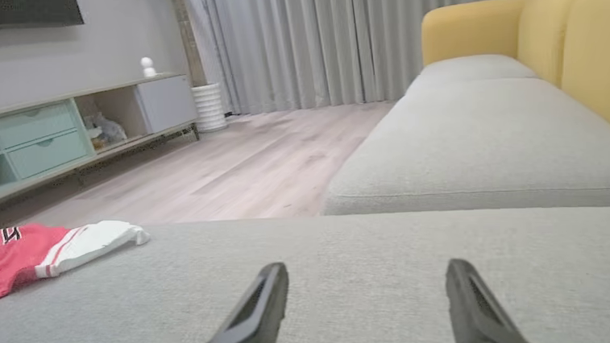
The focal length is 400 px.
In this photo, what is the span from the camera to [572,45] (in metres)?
1.251

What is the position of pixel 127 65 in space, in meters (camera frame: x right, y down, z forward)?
(-1.235, -0.726, 3.150)

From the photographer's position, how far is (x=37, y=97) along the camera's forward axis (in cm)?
253.9

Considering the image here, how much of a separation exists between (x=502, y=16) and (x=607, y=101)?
182.6 cm

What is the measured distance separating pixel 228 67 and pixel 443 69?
256.9cm

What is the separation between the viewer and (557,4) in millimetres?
1486

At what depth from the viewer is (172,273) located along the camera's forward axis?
38.9cm

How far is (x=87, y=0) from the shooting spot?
2.920 metres

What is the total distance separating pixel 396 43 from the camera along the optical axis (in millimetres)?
3563

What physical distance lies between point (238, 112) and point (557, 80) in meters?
3.252

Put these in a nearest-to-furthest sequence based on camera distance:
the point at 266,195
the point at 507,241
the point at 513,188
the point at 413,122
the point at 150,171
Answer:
the point at 507,241
the point at 513,188
the point at 413,122
the point at 266,195
the point at 150,171

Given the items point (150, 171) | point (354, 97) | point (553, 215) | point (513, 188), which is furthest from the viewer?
point (354, 97)

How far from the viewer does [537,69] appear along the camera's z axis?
1.727 meters

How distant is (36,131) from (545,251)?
2.382 meters

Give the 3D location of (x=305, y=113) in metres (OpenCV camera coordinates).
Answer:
(0.017, -0.507, 3.716)

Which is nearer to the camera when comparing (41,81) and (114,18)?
(41,81)

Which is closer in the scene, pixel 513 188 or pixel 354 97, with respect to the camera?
pixel 513 188

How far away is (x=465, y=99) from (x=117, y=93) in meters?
2.365

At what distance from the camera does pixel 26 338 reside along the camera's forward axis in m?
0.334

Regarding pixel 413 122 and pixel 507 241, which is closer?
pixel 507 241

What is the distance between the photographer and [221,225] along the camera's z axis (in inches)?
20.37

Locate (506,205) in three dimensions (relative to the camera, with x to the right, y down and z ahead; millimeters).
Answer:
(297, 47, 556)

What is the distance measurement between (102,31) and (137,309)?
10.106 feet
